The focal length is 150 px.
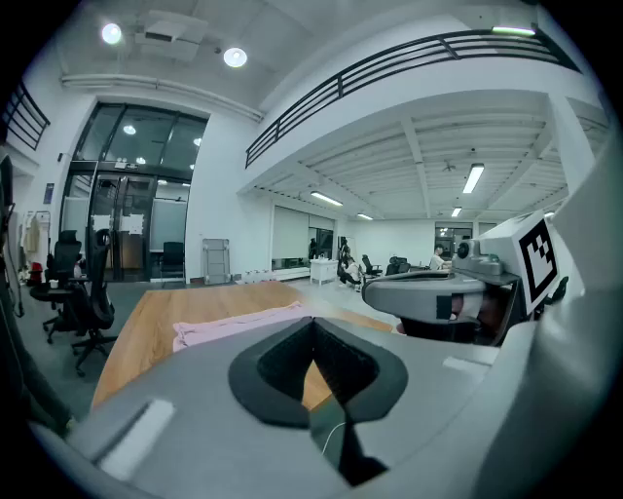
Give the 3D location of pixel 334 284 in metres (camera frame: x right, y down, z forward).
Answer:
(0.857, 1.302, 4.965)

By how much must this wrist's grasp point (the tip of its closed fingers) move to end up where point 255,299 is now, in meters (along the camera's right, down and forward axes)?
(-0.331, 0.264, 0.711)

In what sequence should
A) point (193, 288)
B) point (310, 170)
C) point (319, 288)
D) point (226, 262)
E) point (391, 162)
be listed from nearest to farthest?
point (193, 288), point (391, 162), point (310, 170), point (226, 262), point (319, 288)

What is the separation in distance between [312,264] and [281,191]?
8.435 ft

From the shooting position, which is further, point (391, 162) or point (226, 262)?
point (226, 262)

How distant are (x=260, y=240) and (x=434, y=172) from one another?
449.3cm

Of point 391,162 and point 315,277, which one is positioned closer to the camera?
point 391,162

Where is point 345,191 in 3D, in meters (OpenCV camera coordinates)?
(0.927, -1.442, 3.654)

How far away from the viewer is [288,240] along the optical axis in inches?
202.26

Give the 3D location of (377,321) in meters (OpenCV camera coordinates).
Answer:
(0.330, 0.365, 0.636)

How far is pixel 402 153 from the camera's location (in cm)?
182.1

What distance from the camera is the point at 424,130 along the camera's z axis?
1233 mm

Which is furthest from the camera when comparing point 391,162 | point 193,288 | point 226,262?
point 226,262

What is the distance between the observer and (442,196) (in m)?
2.88

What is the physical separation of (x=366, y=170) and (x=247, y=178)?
255.6 centimetres

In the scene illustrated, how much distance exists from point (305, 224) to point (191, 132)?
480.6 cm

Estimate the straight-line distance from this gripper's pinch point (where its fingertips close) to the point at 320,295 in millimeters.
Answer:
3945

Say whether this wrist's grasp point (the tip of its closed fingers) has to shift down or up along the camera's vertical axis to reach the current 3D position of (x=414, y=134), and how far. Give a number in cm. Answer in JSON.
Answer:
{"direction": "up", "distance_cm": 134.6}

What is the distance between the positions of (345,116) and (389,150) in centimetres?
102.6

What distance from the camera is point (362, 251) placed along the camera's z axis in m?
6.78

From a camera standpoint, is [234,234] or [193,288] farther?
[234,234]

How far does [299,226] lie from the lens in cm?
545.0

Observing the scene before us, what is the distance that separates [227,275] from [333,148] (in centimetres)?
362.1

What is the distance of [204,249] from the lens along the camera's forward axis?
10.112ft

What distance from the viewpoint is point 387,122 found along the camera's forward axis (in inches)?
43.49

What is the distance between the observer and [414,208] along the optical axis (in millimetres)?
4245

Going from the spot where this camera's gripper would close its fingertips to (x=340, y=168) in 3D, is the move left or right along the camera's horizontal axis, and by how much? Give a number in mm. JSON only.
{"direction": "right", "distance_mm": 584}
